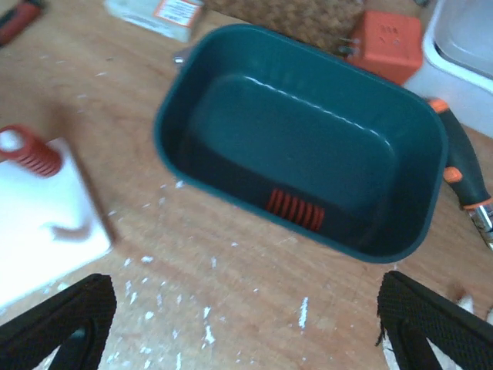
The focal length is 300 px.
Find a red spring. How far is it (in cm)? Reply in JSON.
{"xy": [283, 204], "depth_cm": 27.7}
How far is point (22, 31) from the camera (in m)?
0.33
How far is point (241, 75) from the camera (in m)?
0.33
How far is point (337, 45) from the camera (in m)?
0.33
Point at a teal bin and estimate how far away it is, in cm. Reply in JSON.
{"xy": [288, 132], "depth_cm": 32.1}
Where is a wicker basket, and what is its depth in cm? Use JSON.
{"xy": [316, 22], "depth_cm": 31.0}
